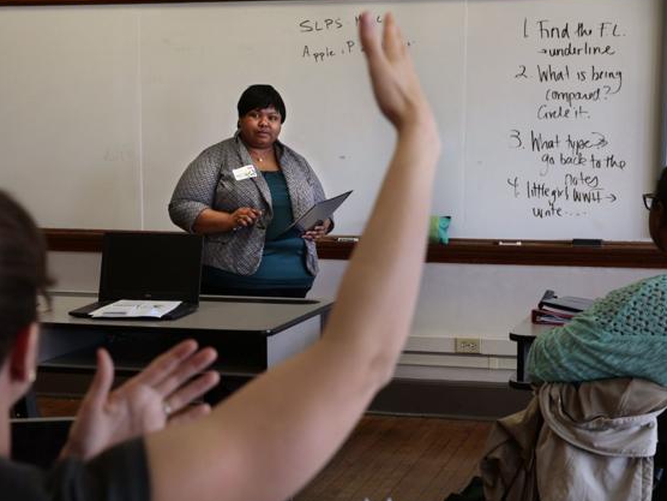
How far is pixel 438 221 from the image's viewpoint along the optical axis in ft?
17.3

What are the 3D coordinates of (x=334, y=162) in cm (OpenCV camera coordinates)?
(0, -43, 538)

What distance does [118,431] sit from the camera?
1138mm

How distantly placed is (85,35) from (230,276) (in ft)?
5.60

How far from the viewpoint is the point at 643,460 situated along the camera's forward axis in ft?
8.04

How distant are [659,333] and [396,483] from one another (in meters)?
2.08

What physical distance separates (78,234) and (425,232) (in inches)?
194

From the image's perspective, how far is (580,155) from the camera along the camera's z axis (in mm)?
5100

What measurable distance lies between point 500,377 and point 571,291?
548mm

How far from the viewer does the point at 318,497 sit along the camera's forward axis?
4184 mm

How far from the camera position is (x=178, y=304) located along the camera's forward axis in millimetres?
3761

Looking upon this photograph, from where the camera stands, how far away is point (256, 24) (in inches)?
212

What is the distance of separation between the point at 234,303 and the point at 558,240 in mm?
1797

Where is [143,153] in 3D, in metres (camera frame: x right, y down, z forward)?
(-0.97, -0.50, 5.57)

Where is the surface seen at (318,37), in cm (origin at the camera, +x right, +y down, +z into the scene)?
(-7, -103, 530)

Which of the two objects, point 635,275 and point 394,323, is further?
point 635,275

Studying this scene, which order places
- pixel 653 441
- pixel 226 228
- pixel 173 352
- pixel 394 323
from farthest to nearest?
pixel 226 228 → pixel 653 441 → pixel 173 352 → pixel 394 323

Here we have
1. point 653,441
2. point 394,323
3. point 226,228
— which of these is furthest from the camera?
point 226,228

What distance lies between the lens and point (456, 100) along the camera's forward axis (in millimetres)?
5214

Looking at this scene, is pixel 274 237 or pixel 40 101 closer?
pixel 274 237

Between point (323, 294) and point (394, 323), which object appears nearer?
point (394, 323)

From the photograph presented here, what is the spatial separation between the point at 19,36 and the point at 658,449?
13.7 ft

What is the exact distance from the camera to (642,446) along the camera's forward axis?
243 cm
